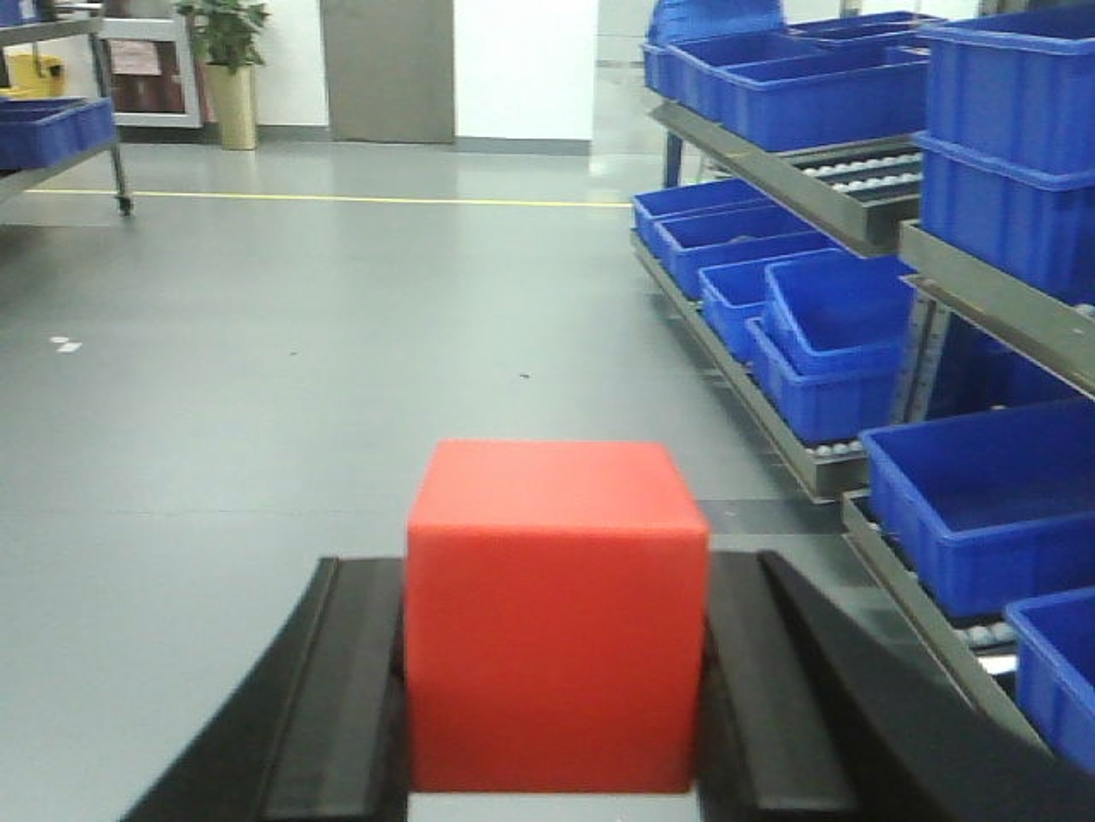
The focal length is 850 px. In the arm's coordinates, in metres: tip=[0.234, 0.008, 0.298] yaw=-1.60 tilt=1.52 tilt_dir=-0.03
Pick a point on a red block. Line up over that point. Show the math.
Red block: pixel (556, 608)
Where the gripper would land: (543, 596)
Gap right in the picture ≈ 0.001 m
Gap up in the picture ≈ -0.009 m
Picture right, in the arm's axes = (cos(yaw), sin(yaw)) = (cos(-1.60), sin(-1.60)) = (-0.029, -1.000)
Picture up, in the arm's axes = (-sin(yaw), cos(yaw)) = (1.000, -0.029)
Move = gap right · picture right + gap up · picture up = 0.001 · (-0.029, -1.000) + (-0.009) · (1.000, -0.029) = (-0.009, -0.001) m
Target = tip + move = (0.234, 0.008) + (-0.009, -0.001) = (0.225, 0.007) m
Length of the move = √((-0.009)² + (-0.001)²) = 0.009 m
Lined up to begin with (within 0.02 m)? 0.009 < 0.02, so yes
